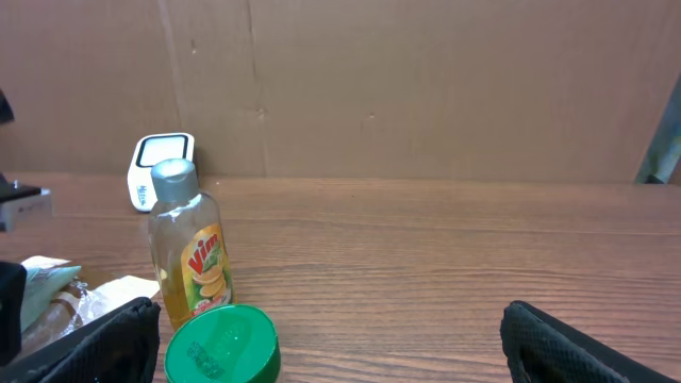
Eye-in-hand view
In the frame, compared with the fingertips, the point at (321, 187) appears higher.
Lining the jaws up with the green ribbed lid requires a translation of 6.9 centimetres to the left and 10.1 centimetres down.
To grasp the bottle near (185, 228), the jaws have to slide left.
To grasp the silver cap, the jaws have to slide left.
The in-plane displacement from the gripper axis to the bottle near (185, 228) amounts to 11.6 centimetres to the left and 6.4 centimetres down.
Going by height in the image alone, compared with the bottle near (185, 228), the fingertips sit lower.
